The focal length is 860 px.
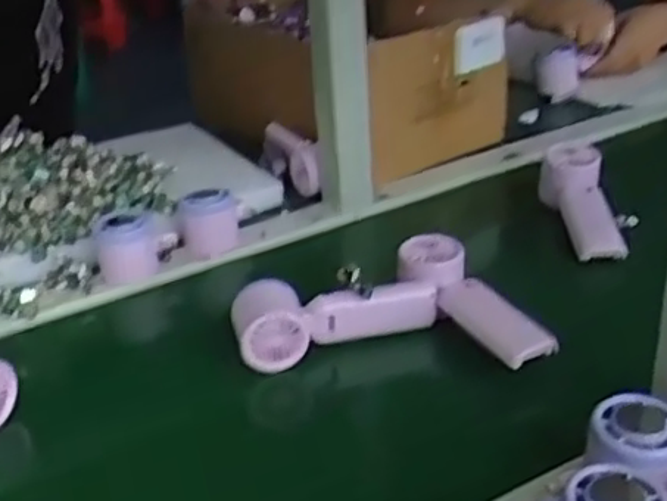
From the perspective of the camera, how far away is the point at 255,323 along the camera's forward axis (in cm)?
67.9

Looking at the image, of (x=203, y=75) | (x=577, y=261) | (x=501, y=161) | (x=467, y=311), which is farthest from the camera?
(x=203, y=75)

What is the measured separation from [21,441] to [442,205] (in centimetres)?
51.5

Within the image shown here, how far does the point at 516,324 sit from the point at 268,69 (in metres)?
0.499

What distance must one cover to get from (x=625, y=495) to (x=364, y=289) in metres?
0.260

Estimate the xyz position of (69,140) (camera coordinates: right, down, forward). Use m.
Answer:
(-0.268, -0.112, 0.870)

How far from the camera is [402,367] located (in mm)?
727

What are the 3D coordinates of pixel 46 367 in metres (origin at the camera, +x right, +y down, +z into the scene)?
(-0.312, 0.127, 0.927)

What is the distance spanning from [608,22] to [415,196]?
1.205 feet

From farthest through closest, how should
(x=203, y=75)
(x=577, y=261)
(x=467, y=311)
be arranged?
(x=203, y=75) > (x=577, y=261) > (x=467, y=311)

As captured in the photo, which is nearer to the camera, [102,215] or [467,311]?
[467,311]

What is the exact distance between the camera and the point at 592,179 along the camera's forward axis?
2.735ft

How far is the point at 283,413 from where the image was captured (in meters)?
0.684

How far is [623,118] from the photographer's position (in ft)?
3.421

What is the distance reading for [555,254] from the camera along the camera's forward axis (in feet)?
2.756

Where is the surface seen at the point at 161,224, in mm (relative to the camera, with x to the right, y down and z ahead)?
(-168, -25, 836)

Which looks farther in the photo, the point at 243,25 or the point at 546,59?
the point at 546,59

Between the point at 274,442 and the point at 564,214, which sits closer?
the point at 274,442

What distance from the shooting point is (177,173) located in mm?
950

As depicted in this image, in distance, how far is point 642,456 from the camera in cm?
50.4

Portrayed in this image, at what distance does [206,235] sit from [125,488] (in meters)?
0.249

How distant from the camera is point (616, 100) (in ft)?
3.609

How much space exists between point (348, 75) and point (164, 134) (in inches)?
10.72
